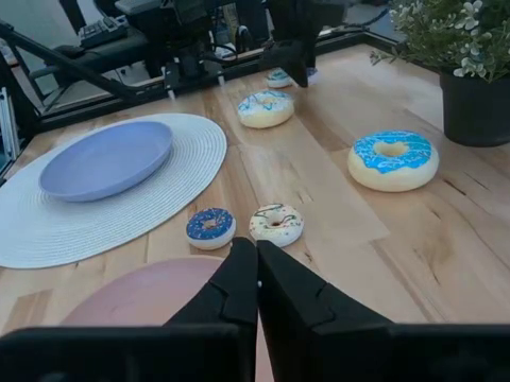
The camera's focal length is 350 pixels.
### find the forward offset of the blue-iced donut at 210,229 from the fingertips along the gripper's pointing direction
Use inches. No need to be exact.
about 8 in

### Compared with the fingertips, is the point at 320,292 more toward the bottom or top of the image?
bottom

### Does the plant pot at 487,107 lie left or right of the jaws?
right

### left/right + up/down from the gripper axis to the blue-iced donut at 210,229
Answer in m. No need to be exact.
left by 0.02 m, down by 0.09 m

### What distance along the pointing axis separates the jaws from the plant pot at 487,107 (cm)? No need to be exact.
about 24 cm

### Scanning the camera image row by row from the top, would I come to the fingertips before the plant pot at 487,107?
no

